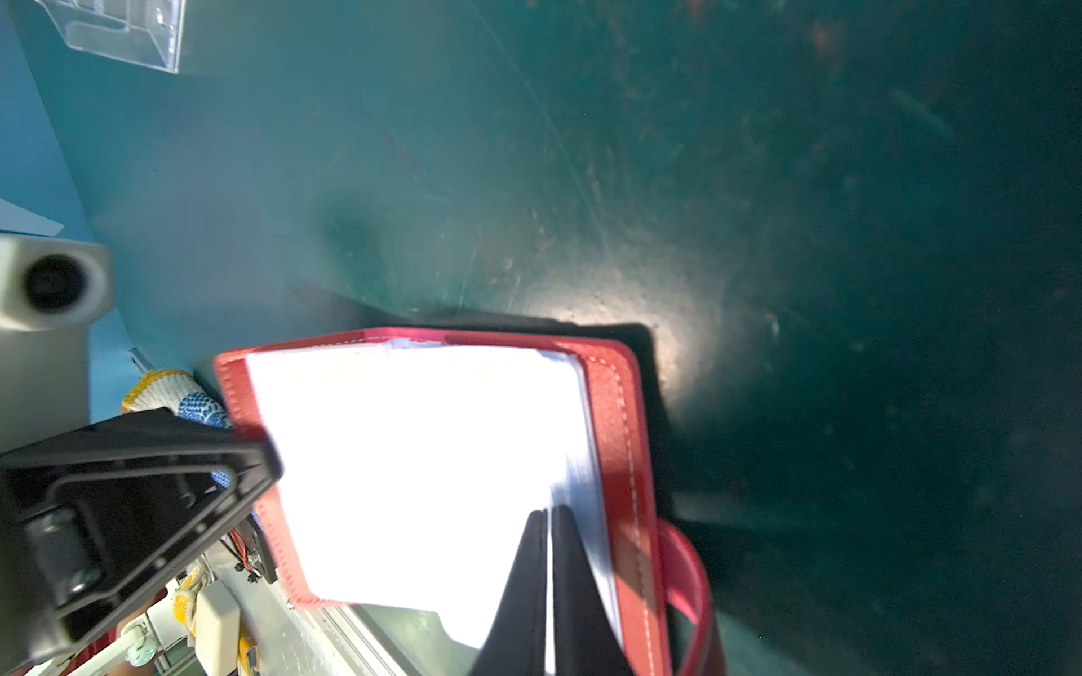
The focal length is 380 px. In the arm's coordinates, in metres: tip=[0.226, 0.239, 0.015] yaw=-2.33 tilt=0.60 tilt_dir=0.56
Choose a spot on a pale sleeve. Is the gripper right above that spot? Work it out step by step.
Pale sleeve: pixel (409, 457)
Going straight down, the gripper lands at: (576, 520)
Offset right in the image ≈ -0.052 m
Offset up in the image ≈ 0.004 m
Image right, in the arm's axes = (cos(yaw), sin(yaw)) = (cos(-2.33), sin(-2.33)) = (-0.688, -0.725)
Image up, in the arm's axes = (-sin(yaw), cos(yaw)) = (0.725, -0.688)
Move = offset right × image right + offset up × image up = -0.052 × (-0.688, -0.725) + 0.004 × (0.725, -0.688) = (0.039, 0.035) m
New position = tip + move = (0.226, 0.239) + (0.039, 0.035) = (0.265, 0.274) m
Distance to move = √(0.039² + 0.035²) = 0.052 m
Lined up (within 0.02 m)? 0.052 ≥ 0.02, so no
